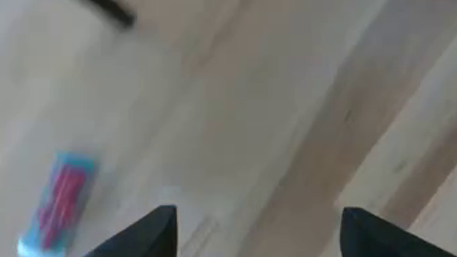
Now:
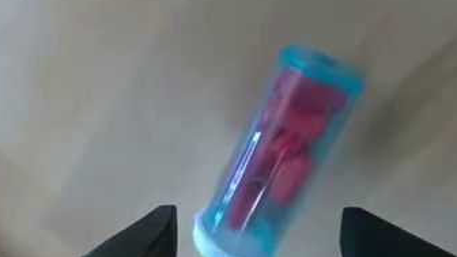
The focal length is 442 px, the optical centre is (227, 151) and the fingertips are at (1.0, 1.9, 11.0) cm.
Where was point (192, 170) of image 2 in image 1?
[20, 225]
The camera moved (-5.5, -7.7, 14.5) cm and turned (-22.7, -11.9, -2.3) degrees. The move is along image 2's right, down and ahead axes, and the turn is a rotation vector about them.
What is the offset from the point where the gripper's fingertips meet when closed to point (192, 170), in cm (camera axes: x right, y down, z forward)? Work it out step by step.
In image 1: (20, 225)
Lens distortion: small
Without the rotation = (20, 225) rotated by (22.7, 11.9, 2.3) degrees = (123, 42)
Shift in y = 42 - 170 = -128 px
Pixels from centre = 42 - 151 = -109 px
Depth = (focal length * move down - pixels from centre * move ahead) / shift = (442 * (-7.7) - (-109) * 14.5) / (-128) = (-3403.4 - (-1580.5)) / (-128) = -1822.9 / (-128) = 14.2 cm
Right of the camera = (x - centre x) * depth / focal length = (192 - 227) * 14.2 / 442 = -1.1 cm
Down from the camera = (y - centre y) * depth / focal length = (170 - 151) * 14.2 / 442 = 0.6 cm
From the fingertips = (right, down, depth) - fingertips = (-1.1, 0.6, 14.2) - (1.0, 1.9, 11.0) = (-2.1, -1.3, 3.2) cm
Between the fingers? no
